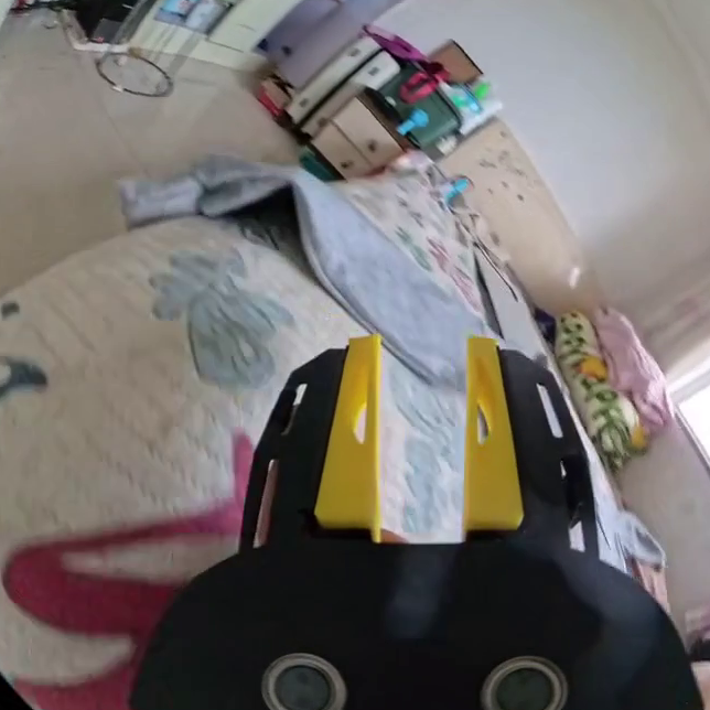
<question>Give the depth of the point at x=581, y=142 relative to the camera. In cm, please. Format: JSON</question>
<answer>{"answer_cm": 176}</answer>
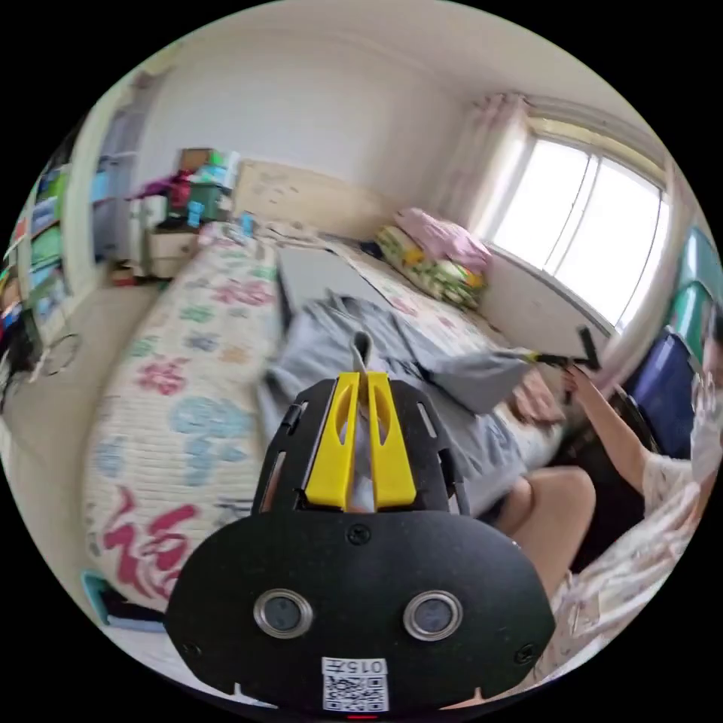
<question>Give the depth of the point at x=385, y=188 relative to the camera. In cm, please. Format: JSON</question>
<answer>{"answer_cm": 211}</answer>
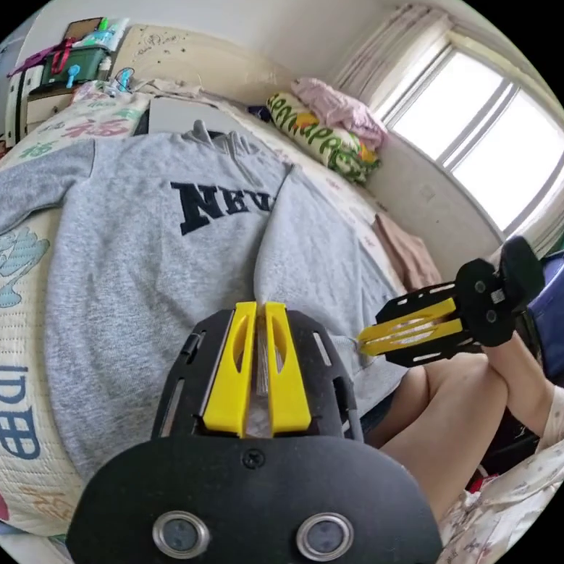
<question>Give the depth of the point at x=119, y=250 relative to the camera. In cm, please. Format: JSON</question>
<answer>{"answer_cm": 21}</answer>
